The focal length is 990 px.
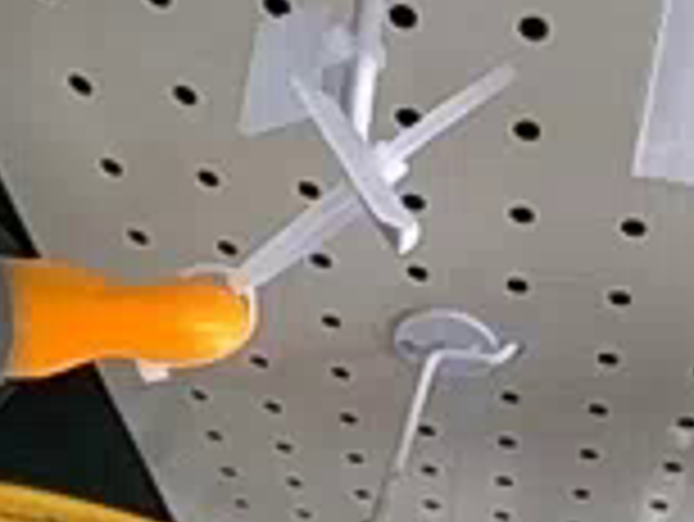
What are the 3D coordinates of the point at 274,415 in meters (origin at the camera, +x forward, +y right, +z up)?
(0.366, -0.026, -0.058)

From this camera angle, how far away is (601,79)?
0.714 ft

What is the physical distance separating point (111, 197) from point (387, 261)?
0.083 metres

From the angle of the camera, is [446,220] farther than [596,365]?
No

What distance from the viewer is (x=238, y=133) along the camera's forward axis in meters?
0.260

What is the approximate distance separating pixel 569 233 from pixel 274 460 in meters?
0.187

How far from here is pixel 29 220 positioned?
31.1 centimetres

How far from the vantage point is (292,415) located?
0.363 metres

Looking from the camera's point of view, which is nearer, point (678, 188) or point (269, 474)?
point (678, 188)

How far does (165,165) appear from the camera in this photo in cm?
27.6

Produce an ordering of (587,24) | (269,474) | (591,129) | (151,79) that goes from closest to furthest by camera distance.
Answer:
(587,24), (591,129), (151,79), (269,474)

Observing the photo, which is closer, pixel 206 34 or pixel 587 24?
pixel 587 24

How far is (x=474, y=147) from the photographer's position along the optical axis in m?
0.242

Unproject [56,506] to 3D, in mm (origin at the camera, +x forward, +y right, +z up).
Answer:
(274, -80, -68)

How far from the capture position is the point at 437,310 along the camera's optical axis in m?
0.293

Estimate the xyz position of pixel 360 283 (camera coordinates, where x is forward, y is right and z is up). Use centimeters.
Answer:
(29.3, 0.5, -0.7)

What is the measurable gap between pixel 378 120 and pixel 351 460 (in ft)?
0.576

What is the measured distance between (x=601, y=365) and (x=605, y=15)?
12.5 cm

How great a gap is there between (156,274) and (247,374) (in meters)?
0.056

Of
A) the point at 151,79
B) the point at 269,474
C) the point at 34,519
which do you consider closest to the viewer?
the point at 151,79

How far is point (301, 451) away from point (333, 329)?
3.46 inches

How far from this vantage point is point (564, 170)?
0.241 metres

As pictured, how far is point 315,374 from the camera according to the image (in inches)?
13.34
